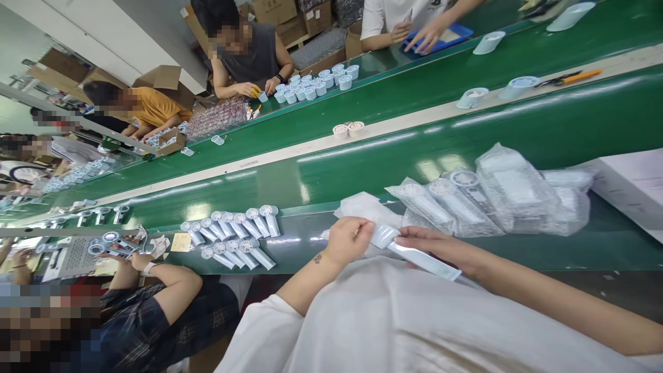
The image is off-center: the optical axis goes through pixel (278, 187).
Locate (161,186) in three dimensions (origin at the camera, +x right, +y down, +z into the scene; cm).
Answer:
(-76.6, -0.9, 106.9)

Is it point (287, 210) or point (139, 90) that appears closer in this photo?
point (287, 210)

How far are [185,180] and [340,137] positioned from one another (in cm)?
90.8

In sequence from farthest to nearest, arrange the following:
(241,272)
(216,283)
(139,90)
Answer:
(139,90), (216,283), (241,272)

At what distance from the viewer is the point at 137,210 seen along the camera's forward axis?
107.1cm

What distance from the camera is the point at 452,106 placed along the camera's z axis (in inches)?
22.23

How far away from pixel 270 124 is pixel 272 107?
0.234m

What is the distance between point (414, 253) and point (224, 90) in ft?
4.435

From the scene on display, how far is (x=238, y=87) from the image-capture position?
3.074ft

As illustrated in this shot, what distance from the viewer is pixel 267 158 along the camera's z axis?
805 millimetres

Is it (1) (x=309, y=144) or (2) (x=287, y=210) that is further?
(1) (x=309, y=144)

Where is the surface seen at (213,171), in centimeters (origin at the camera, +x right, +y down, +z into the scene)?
(-36.5, -12.1, 91.8)

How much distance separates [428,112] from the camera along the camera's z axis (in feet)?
1.914

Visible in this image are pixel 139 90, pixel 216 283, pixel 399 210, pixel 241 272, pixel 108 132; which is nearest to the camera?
pixel 399 210

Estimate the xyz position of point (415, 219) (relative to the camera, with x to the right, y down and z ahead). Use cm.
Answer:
(40.7, 12.6, 48.3)

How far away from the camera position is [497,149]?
37.8cm

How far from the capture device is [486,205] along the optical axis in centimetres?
42.1

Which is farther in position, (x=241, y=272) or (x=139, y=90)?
(x=139, y=90)

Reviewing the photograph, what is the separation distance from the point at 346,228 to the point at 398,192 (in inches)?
12.04

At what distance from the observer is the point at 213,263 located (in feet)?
2.276

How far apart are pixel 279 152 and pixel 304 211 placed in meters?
0.386

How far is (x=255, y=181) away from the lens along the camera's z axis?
2.555 feet

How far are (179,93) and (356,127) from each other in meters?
2.352
